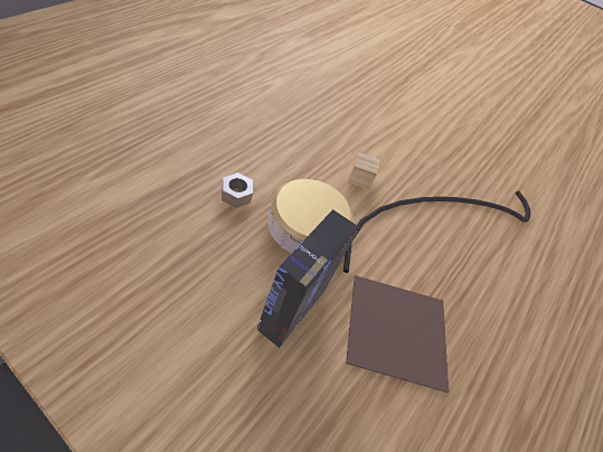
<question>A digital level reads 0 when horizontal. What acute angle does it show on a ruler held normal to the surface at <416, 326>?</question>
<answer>90 deg</answer>
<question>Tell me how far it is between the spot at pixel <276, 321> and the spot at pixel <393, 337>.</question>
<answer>5 inches</answer>
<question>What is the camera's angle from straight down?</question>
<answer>40 deg</answer>
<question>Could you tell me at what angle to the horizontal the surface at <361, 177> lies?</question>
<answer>90 deg</answer>
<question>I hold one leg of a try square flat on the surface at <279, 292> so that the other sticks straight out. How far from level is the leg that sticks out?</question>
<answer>0 deg</answer>
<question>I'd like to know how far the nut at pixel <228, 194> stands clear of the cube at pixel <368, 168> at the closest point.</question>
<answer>5 inches</answer>
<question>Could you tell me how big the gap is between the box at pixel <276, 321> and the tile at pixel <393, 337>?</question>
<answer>1 inch</answer>
